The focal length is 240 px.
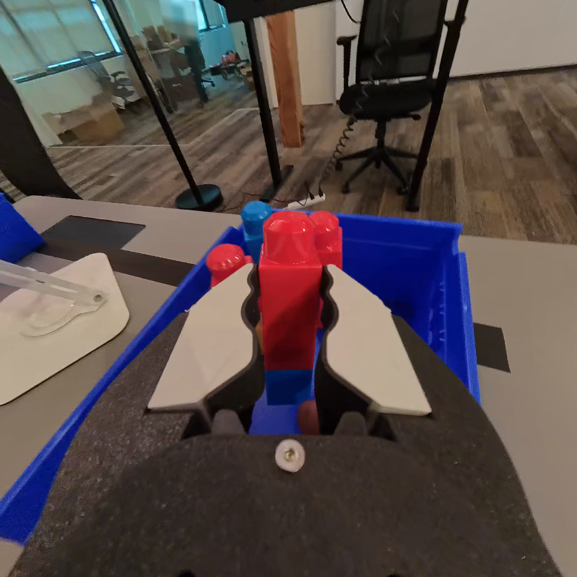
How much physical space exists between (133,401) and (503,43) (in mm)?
4521

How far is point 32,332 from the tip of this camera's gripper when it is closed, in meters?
0.40

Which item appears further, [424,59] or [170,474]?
[424,59]

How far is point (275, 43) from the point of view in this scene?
192.5 centimetres

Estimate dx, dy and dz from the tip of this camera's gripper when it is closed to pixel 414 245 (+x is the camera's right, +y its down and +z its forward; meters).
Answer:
(0.117, -0.030, 0.085)

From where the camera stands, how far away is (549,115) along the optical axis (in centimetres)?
210.5

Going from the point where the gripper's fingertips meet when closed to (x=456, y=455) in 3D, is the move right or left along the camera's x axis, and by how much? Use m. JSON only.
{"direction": "right", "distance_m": 0.036}

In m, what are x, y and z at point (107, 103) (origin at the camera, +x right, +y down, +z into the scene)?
(-2.977, -3.036, 3.980)

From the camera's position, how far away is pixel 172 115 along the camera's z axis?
4.11 meters

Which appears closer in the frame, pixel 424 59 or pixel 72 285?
pixel 72 285

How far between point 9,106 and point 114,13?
73.5 cm

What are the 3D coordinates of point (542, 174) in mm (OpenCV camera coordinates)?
(1667, -749, 1586)

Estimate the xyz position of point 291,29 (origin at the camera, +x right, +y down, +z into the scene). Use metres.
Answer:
(0.022, -2.020, 1.884)

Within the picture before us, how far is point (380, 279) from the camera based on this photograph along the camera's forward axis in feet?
0.89

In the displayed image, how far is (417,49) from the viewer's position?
4.759 feet

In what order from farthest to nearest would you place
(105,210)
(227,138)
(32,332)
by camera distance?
(227,138) → (105,210) → (32,332)

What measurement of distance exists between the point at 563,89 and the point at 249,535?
13.629ft

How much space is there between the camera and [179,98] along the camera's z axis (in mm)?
4278

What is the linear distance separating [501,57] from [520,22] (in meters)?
0.28

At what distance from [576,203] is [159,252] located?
2.12 metres

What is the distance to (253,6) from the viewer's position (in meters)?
1.04

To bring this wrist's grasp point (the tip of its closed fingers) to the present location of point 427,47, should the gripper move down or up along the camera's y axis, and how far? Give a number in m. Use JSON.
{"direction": "up", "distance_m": 1.411}

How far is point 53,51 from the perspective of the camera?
3.87m

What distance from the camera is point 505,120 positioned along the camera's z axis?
2170 mm

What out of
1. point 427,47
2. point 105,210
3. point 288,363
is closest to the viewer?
point 288,363

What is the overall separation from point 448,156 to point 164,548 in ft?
8.26

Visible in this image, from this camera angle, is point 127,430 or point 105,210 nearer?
point 127,430
